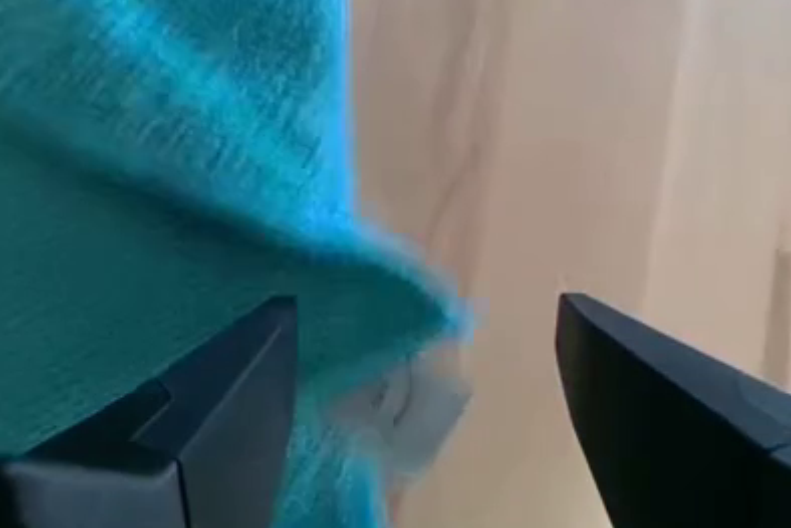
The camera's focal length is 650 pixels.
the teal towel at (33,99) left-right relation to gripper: left
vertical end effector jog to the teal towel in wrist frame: 36 mm up
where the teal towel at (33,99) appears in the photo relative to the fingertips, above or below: above
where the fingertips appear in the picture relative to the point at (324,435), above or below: above
